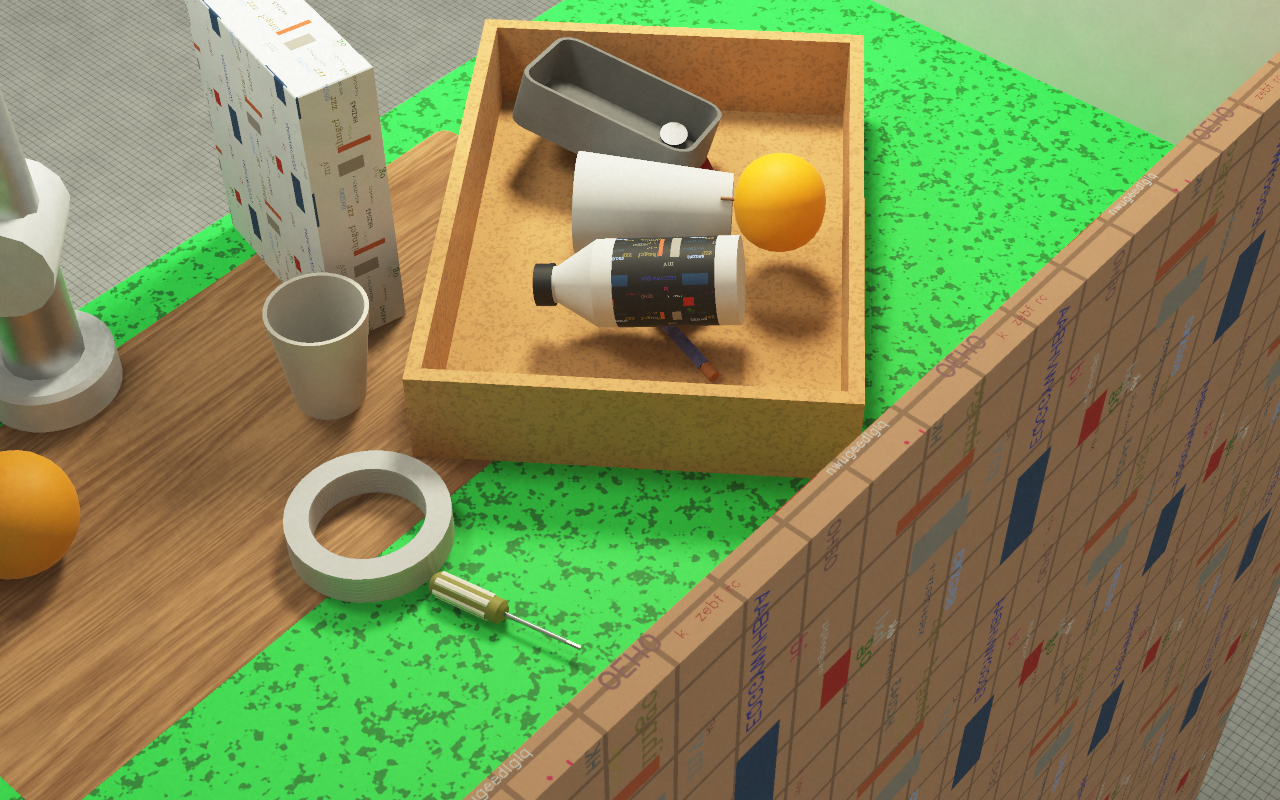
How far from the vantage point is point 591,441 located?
1256mm

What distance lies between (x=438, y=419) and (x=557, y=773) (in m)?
0.581

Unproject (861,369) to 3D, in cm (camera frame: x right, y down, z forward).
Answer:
(14.5, -2.0, 123.1)

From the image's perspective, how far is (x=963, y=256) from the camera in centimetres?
141.7

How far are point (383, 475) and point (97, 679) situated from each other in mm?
222

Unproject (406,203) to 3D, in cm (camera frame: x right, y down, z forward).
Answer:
(-18.1, -15.2, 146.1)

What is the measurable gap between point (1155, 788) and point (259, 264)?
3.153 ft

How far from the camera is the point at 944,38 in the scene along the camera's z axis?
1606 mm

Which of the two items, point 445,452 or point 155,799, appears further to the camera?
point 445,452

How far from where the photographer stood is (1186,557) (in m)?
1.354

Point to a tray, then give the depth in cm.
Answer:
(614,99), 149.3 cm

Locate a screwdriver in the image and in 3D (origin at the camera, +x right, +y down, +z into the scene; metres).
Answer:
(480,602), at (-0.099, 0.126, 1.175)

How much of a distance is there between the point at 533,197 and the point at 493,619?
411mm

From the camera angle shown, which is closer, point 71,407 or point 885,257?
point 71,407

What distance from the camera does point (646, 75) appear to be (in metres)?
1.471

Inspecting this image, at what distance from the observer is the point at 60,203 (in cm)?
123.4

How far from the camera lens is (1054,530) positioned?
3.438ft

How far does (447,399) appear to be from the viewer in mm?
1237

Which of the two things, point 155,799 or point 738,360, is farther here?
point 738,360
